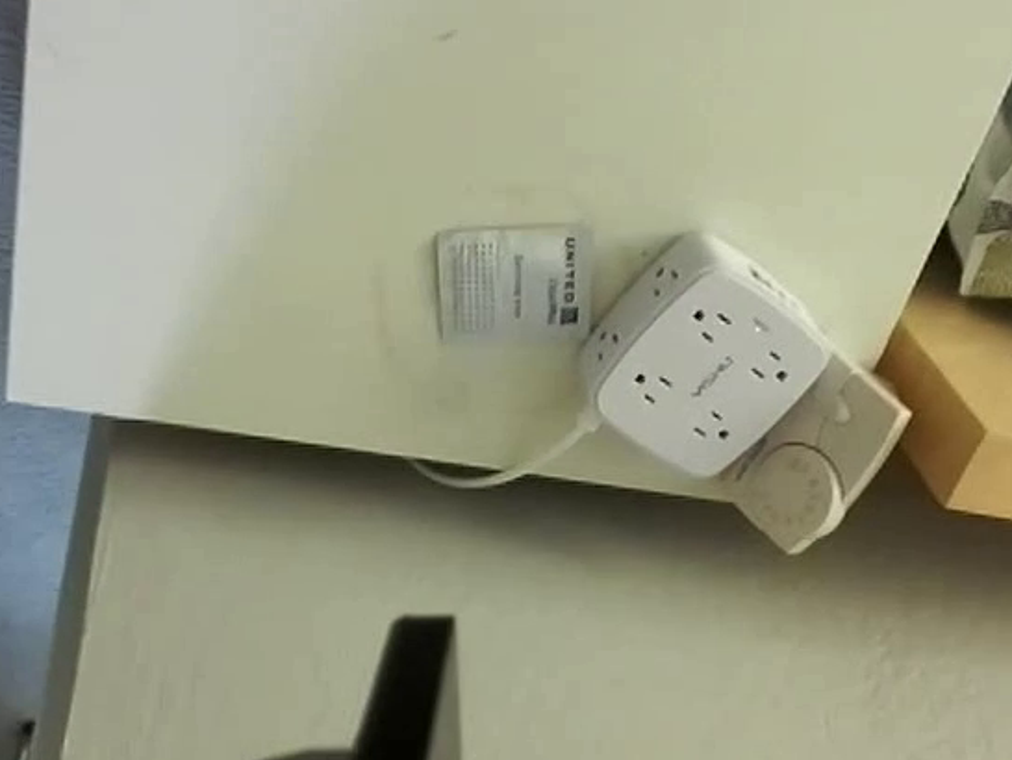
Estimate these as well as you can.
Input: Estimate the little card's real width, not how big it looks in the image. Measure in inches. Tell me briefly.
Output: 3.1 in wide.
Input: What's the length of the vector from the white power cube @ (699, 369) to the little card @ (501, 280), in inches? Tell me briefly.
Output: Looks like 4.5 in.
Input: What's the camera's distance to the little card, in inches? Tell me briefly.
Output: It's about 27.4 in away.
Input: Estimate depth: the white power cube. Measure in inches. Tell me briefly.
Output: Estimated at 28.1 in.
